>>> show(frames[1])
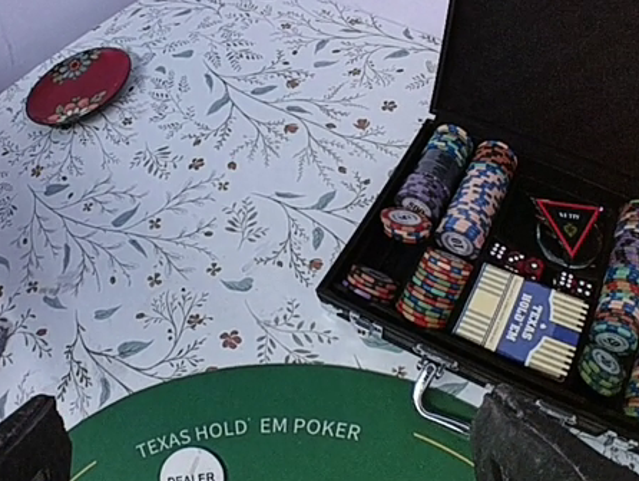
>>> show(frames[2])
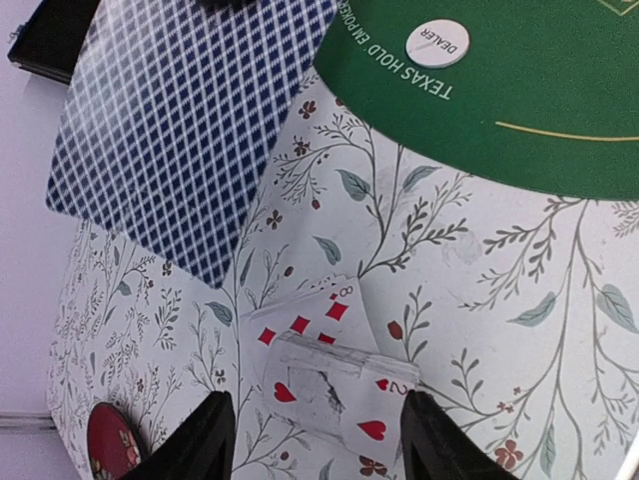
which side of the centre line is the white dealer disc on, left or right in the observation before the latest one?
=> left
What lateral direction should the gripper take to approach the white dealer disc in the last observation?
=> right
